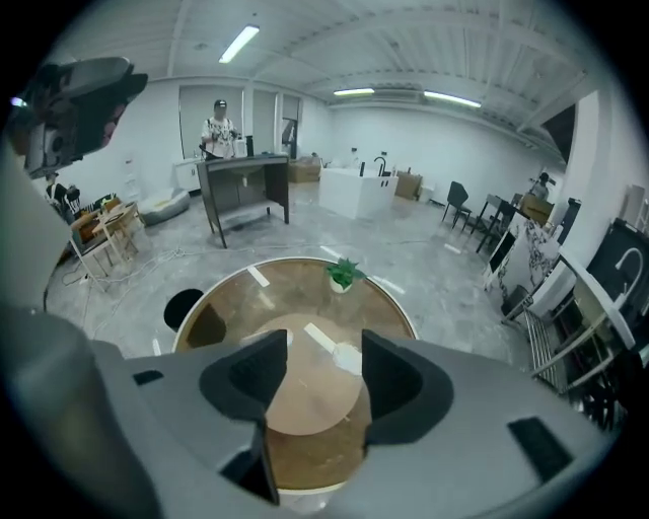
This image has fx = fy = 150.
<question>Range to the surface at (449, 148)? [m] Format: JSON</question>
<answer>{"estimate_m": 2.64}</answer>
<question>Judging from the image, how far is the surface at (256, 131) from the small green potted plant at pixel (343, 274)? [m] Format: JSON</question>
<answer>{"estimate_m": 4.70}</answer>
